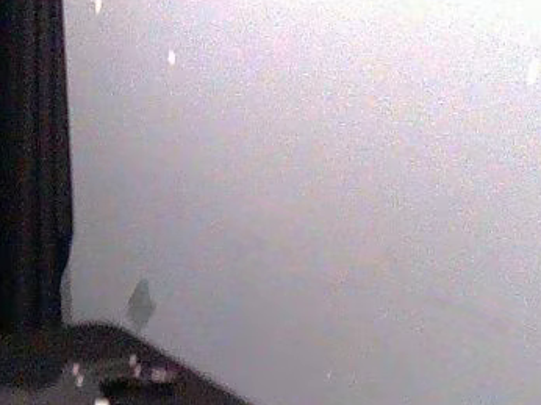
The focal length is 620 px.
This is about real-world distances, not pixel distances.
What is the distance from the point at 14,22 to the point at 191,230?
0.431 meters

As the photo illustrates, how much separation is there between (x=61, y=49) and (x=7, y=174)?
204 mm

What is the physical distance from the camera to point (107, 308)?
0.895m

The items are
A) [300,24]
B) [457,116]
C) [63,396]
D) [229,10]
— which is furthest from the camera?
[229,10]

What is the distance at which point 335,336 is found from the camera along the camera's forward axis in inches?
23.12

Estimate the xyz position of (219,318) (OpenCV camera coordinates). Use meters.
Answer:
(-0.059, 0.136, 0.710)

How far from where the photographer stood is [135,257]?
2.720 ft

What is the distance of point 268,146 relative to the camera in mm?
641

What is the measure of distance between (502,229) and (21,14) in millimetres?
736

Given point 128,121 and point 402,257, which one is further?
point 128,121

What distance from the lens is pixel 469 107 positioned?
1.597ft

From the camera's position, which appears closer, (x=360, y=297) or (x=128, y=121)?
(x=360, y=297)

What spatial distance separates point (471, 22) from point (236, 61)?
0.260m

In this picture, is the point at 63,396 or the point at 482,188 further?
the point at 482,188

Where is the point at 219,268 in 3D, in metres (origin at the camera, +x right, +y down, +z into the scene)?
(-0.059, 0.076, 0.706)

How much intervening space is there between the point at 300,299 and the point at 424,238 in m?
0.154

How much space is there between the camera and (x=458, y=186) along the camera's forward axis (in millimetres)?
494

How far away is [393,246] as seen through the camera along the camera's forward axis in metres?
0.539

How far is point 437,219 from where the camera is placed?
509mm

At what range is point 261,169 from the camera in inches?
25.60

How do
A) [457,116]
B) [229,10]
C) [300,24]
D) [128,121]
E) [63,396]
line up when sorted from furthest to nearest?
[128,121] → [229,10] → [300,24] → [457,116] → [63,396]

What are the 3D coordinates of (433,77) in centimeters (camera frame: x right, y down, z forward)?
(12.7, -9.7, 50.7)

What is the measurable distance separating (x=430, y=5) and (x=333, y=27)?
9.7 centimetres
